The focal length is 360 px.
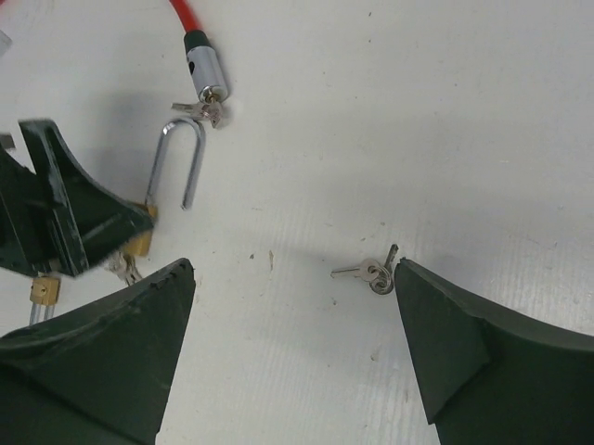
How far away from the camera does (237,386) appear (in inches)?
10.61

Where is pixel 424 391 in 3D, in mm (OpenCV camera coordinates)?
(41, 55, 117)

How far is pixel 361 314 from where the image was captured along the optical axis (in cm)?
24.0

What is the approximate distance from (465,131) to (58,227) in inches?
10.29

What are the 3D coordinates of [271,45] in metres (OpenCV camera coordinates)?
(-0.022, -0.144, 0.289)

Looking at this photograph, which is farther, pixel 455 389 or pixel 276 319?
pixel 276 319

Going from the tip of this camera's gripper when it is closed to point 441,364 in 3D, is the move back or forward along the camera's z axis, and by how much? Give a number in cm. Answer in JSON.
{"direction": "back", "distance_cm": 4.5}

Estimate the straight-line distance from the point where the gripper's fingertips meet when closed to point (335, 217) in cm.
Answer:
11.0

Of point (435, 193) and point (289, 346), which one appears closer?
point (435, 193)

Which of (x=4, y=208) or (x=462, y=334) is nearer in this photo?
(x=462, y=334)

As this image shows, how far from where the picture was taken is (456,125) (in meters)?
0.23

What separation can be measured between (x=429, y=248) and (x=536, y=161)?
79 millimetres

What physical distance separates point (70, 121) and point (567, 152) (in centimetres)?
43.4

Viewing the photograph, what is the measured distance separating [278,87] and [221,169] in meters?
0.08

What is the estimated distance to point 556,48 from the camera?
21.2 cm

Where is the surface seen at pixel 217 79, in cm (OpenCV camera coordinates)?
(-6.4, -11.5, 28.4)

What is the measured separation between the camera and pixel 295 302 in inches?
10.17

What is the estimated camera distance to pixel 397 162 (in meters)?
0.24

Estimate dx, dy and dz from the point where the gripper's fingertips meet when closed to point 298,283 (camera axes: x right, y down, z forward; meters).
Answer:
(0.001, 0.024, 0.109)

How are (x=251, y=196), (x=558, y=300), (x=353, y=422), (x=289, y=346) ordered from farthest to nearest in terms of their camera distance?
1. (x=251, y=196)
2. (x=289, y=346)
3. (x=353, y=422)
4. (x=558, y=300)

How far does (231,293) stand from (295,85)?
167mm

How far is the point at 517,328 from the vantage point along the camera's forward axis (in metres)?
0.08

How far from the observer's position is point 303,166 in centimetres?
26.6

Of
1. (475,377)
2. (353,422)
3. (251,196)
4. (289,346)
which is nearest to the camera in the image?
(475,377)

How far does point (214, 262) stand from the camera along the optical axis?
288 mm

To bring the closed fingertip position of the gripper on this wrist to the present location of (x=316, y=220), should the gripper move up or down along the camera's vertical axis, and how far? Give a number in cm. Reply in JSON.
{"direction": "up", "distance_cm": 2.1}

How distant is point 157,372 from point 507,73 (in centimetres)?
24.7
